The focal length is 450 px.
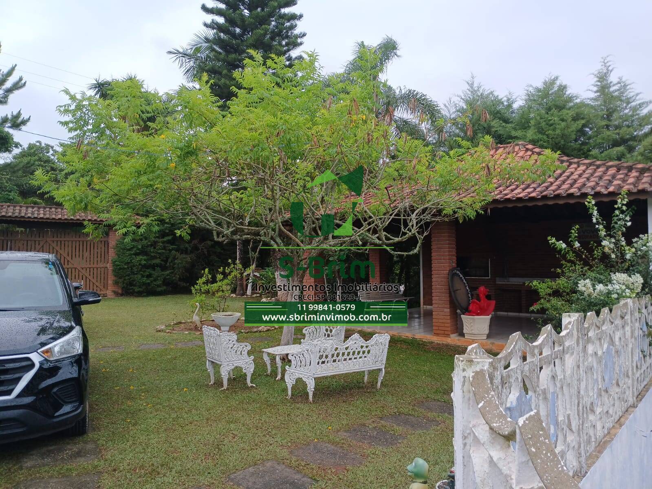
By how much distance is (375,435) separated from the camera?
4.46 meters

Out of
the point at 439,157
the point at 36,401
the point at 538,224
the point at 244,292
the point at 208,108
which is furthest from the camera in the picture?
the point at 244,292

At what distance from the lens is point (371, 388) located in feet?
20.4

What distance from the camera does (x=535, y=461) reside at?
1353 millimetres

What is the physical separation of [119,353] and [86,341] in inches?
157

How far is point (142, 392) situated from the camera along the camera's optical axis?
5.81m

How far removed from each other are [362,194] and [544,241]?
7.31m

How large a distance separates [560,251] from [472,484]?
9.86 metres

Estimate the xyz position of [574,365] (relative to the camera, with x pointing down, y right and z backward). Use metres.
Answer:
(0.78, 1.60, -2.88)

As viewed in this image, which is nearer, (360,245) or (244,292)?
(360,245)

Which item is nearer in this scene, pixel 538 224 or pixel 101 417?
pixel 101 417

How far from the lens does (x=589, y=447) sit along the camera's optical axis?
312cm

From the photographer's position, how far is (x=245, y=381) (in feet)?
21.1

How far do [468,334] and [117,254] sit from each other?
14896 mm

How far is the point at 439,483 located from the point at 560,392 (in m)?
0.95

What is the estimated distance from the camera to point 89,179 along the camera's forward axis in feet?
21.5

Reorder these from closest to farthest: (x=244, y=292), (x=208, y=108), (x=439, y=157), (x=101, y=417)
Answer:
1. (x=101, y=417)
2. (x=208, y=108)
3. (x=439, y=157)
4. (x=244, y=292)

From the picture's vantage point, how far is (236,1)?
2067 centimetres

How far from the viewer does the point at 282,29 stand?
21.1 metres

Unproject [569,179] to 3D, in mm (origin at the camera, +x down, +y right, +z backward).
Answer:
(-1221, 4583, -8375)

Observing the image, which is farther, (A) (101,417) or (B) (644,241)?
(B) (644,241)

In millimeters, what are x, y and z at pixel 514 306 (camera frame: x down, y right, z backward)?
(1798, 5440, -12891)

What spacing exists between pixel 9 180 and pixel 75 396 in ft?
90.7
